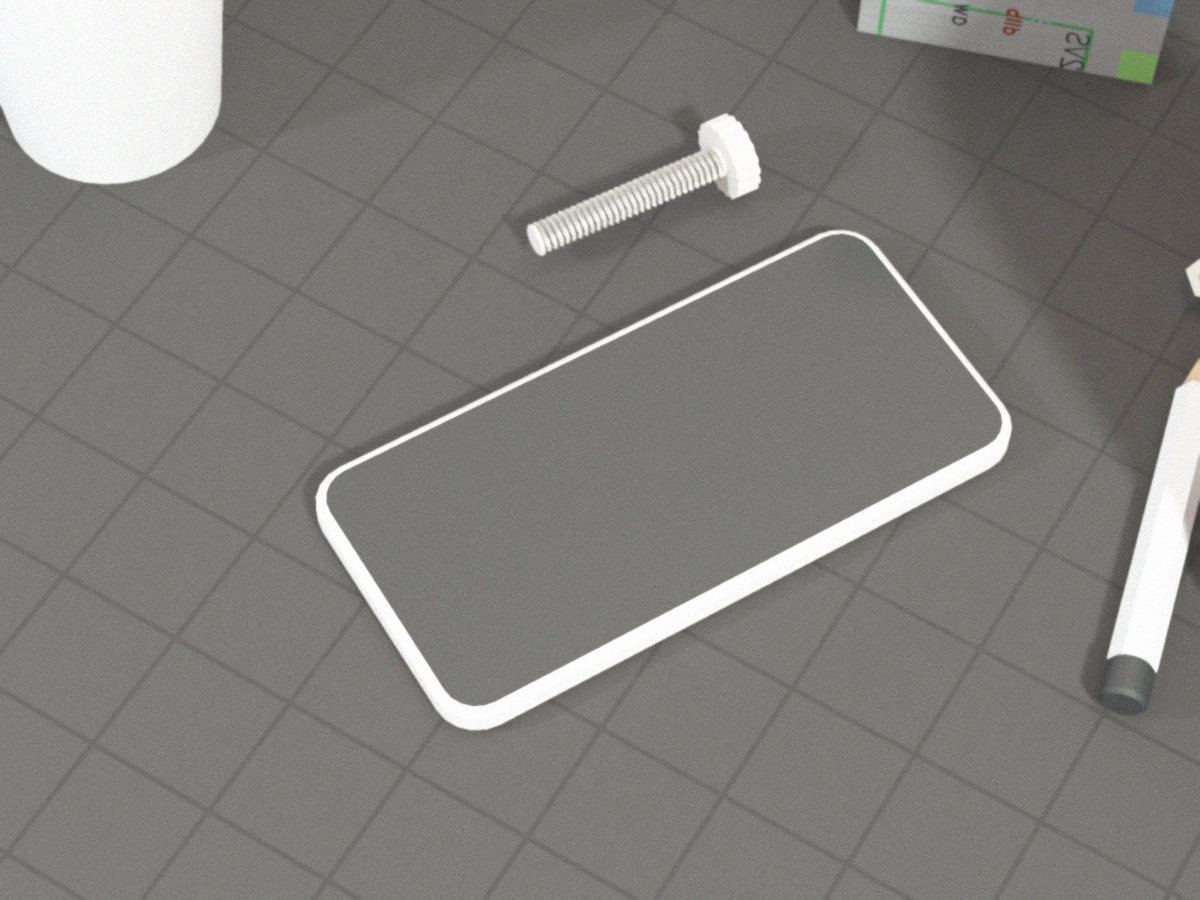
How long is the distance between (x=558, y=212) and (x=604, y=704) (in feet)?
0.406

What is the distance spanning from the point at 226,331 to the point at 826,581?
0.151m

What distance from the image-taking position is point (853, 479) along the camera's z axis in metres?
0.664

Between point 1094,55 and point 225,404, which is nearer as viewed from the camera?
point 225,404

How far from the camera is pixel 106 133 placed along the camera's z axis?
696 millimetres

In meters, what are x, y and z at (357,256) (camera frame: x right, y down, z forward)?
(-0.057, -0.045, 0.705)

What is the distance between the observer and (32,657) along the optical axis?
25.44 inches

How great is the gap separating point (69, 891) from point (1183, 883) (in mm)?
230

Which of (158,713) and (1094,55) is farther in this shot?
(1094,55)

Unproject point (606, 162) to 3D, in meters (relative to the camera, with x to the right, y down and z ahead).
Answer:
(0.002, -0.069, 0.721)

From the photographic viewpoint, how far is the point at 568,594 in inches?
25.49

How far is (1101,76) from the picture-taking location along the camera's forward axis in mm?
738

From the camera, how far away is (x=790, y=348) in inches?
26.89

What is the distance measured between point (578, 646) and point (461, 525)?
3.9cm

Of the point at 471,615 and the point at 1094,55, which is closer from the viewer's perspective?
the point at 471,615

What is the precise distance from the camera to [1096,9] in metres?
0.718

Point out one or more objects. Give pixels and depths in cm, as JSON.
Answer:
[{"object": "bolt", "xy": [713, 162], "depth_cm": 70.5}]

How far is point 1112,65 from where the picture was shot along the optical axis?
733 millimetres
